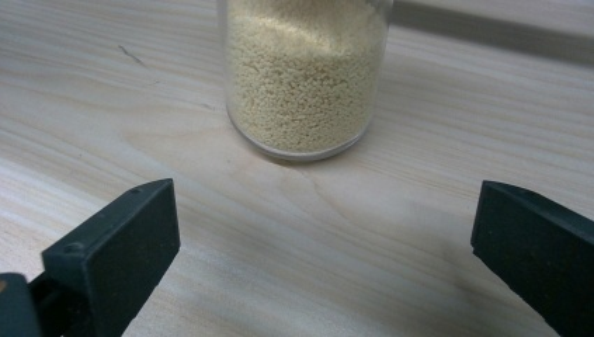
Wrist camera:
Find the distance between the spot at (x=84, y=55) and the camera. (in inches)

Looks like 9.3 in.

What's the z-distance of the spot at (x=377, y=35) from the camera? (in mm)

I'd estimate 140 mm.

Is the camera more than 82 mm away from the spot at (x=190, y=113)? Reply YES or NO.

YES

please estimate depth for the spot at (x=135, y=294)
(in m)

The depth is 0.069 m.

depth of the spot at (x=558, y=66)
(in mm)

Looks like 247 mm.

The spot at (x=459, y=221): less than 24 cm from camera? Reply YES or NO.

YES

